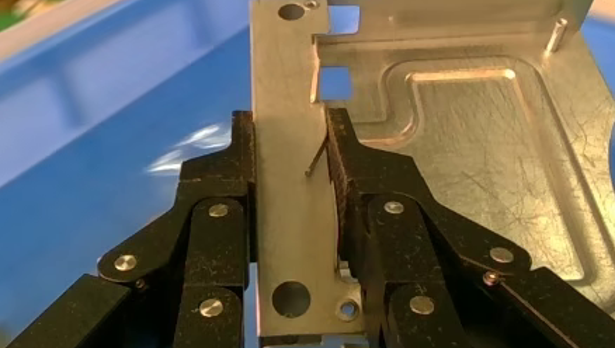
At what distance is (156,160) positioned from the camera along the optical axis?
0.383 metres

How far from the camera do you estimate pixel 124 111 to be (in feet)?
1.389

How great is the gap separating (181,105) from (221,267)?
0.331 metres

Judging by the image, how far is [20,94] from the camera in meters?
0.362

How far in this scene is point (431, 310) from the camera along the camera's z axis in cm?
9.8

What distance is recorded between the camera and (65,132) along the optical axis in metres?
0.398

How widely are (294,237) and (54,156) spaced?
29.8cm

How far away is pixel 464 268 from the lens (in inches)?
4.36

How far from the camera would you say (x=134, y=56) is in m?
0.419

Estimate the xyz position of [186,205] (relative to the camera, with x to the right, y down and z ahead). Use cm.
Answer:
(-2.5, 0.6, 12.3)

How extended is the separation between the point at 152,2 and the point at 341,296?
1.080 ft

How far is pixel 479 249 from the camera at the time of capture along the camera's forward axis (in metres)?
0.112

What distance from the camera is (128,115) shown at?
0.419 metres

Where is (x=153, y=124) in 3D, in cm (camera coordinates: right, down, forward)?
(-10.6, -3.4, 41.1)

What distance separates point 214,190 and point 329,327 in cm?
3.9

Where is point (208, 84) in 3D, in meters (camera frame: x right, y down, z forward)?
(-0.073, -0.065, 0.437)

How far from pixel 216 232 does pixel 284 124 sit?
0.178ft
